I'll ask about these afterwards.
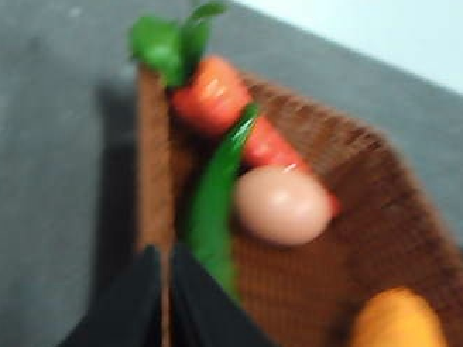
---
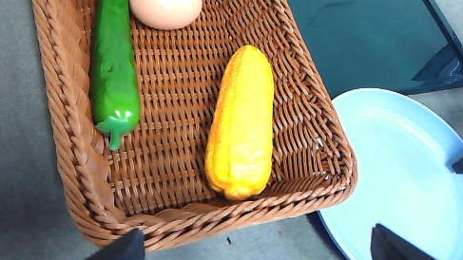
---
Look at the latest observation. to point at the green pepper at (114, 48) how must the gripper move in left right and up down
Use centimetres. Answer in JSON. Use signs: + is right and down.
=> {"right_cm": -10.7, "down_cm": -1.9}
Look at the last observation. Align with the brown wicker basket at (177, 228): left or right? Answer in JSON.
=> {"estimate": "left"}
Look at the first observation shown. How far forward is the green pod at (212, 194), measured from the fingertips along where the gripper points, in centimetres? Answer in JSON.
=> {"estimate_cm": 20.9}
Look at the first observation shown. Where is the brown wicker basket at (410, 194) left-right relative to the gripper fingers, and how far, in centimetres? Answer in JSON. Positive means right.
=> {"right_cm": 15.6}
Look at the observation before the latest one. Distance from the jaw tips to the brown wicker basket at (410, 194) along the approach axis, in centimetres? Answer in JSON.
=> {"estimate_cm": 26.3}
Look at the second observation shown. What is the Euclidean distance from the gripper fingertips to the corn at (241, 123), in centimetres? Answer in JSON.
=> {"estimate_cm": 19.2}
